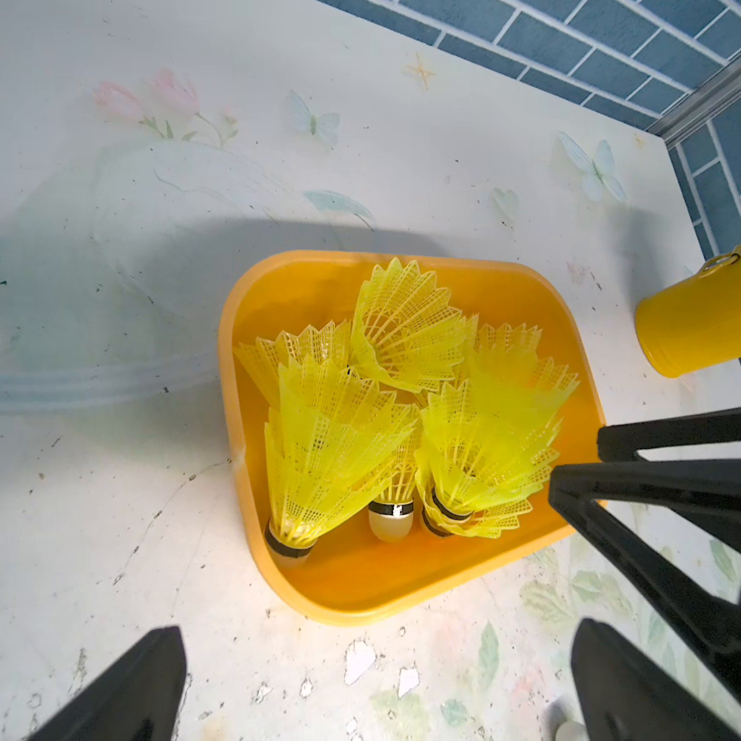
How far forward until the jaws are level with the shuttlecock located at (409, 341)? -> Approximately 0.162 meters.
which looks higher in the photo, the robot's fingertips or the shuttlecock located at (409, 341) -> In the photo, the shuttlecock located at (409, 341) appears higher than the robot's fingertips.
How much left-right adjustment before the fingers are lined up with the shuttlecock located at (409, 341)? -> I'd say 0.018 meters right.
